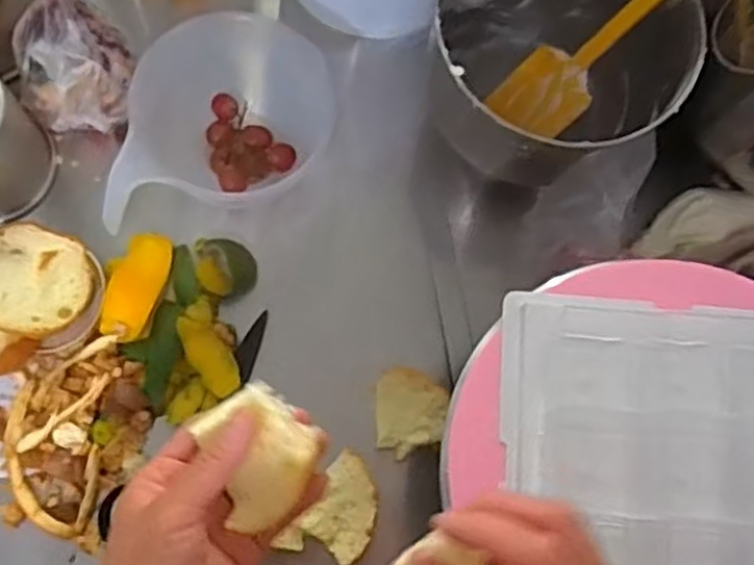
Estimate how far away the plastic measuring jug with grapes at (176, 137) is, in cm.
64.1
